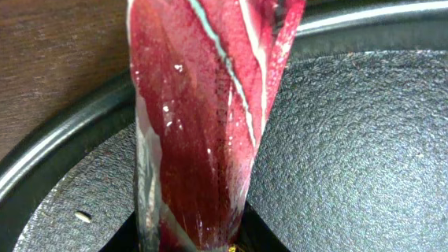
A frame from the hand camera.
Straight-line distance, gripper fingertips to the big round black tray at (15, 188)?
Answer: 78 mm
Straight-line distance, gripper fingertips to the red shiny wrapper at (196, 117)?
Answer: 48 mm
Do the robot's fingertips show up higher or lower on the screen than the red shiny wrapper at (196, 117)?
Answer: lower
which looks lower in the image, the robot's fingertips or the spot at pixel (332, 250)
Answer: the spot at pixel (332, 250)
